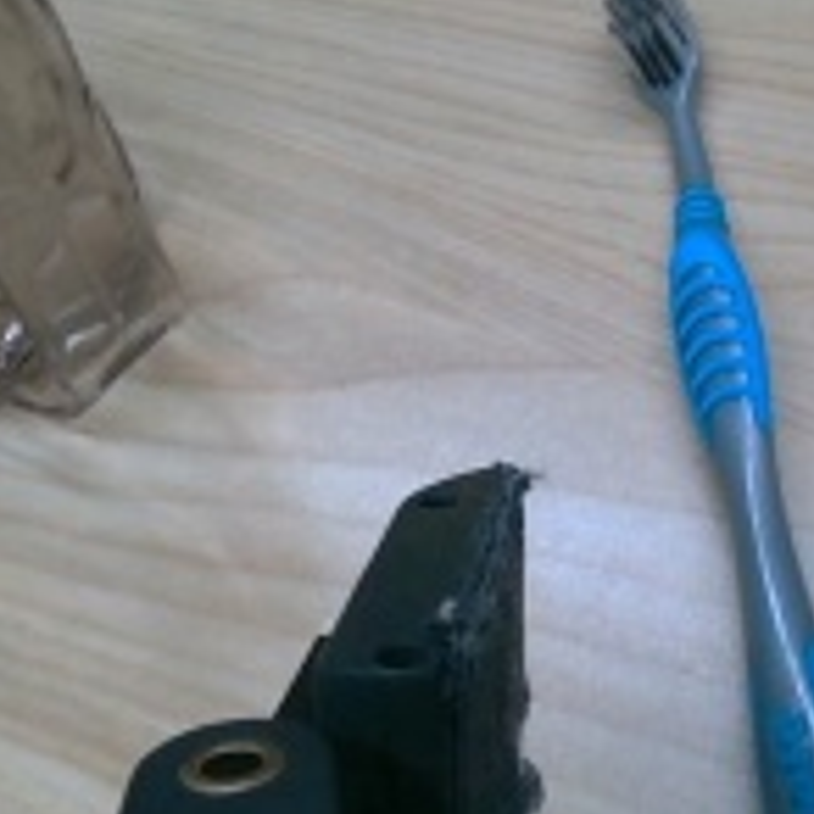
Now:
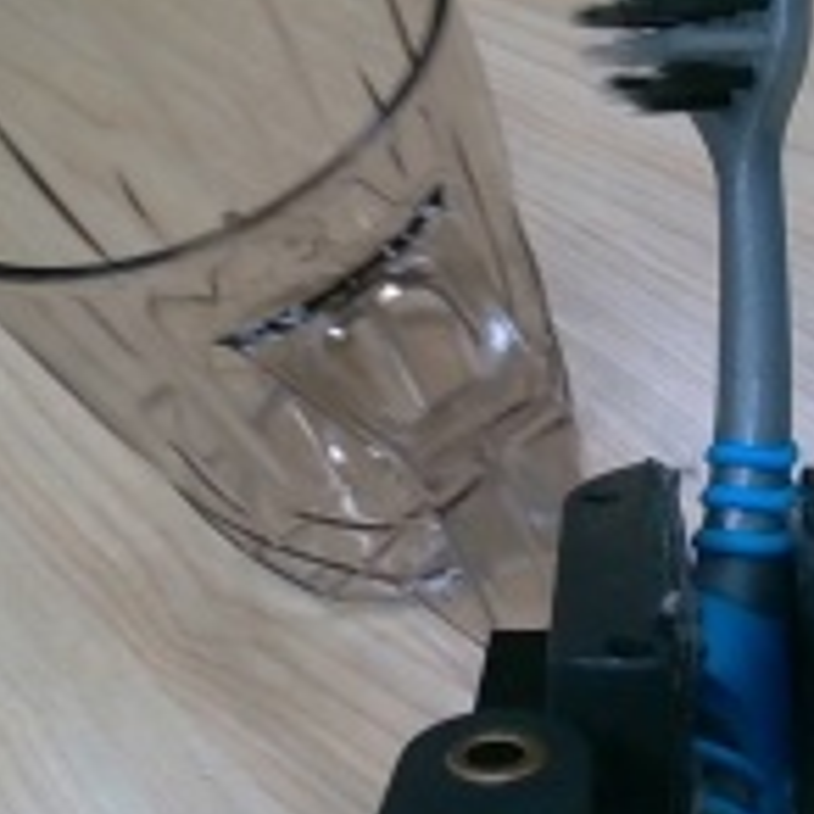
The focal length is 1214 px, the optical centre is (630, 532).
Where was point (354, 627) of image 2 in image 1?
out of view
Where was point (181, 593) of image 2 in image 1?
out of view
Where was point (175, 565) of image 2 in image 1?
out of view
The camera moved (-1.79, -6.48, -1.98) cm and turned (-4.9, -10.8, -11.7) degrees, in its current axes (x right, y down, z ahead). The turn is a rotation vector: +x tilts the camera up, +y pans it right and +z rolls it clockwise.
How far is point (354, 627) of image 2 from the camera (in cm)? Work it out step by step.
Same point in image 1: out of view, so can't triangulate
Depth ≈ 22.2 cm
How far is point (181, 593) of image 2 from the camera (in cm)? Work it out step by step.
Same point in image 1: out of view, so can't triangulate
Depth ≈ 23.1 cm
